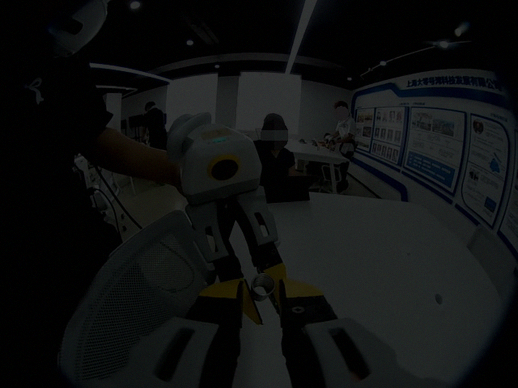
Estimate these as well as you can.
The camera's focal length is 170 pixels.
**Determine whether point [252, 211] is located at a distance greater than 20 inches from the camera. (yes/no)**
No

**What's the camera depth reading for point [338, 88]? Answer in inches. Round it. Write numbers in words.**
One hundred forty-six inches

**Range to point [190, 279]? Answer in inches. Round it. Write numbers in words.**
Twelve inches

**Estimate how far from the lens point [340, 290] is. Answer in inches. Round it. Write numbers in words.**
Twelve inches

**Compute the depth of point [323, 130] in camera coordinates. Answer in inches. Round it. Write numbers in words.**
One hundred sixty-seven inches

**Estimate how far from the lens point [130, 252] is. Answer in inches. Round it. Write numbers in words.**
Eight inches

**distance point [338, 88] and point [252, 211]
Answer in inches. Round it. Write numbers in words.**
Two hundred six inches

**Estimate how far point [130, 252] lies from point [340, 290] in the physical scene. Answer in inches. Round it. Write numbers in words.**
Sixteen inches

